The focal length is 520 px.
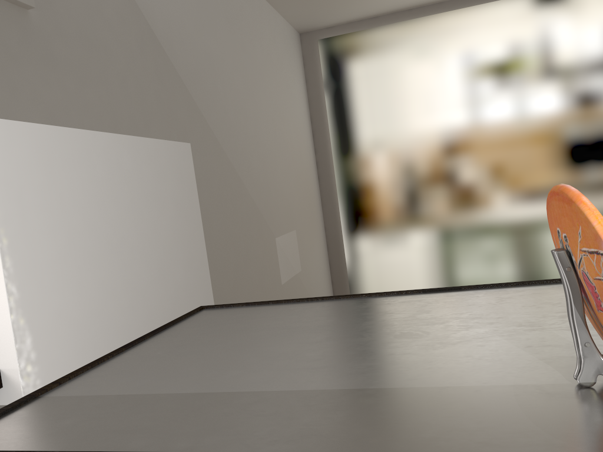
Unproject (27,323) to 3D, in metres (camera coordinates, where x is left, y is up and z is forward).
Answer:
(0.70, -0.25, 1.34)

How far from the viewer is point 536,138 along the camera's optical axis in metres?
4.04

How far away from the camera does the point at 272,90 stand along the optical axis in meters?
3.58

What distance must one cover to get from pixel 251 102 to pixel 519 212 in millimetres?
2333

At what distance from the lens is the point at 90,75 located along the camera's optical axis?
170 centimetres

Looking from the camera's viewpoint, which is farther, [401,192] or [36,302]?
[401,192]

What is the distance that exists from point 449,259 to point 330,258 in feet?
3.30

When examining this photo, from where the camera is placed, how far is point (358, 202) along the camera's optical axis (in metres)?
4.46

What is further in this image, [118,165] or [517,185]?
[517,185]

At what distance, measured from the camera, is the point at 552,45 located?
156 inches

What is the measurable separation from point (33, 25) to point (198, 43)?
43.9 inches

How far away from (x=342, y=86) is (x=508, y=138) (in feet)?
4.61

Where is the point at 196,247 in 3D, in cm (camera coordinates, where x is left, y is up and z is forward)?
(45, -9, 227)

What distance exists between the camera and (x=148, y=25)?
208 cm

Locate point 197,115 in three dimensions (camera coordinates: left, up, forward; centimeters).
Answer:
(48, 51, 242)

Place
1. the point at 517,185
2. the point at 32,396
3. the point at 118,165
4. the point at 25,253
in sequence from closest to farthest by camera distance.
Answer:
the point at 32,396, the point at 25,253, the point at 118,165, the point at 517,185

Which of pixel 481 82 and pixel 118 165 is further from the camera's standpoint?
pixel 481 82

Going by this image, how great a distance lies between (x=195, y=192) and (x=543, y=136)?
9.68 ft

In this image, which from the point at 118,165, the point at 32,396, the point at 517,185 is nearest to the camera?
the point at 32,396

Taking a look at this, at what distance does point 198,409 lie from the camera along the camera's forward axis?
22.2 inches

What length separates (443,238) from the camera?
4.29 metres

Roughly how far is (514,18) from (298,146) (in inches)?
75.8

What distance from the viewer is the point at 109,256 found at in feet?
5.52
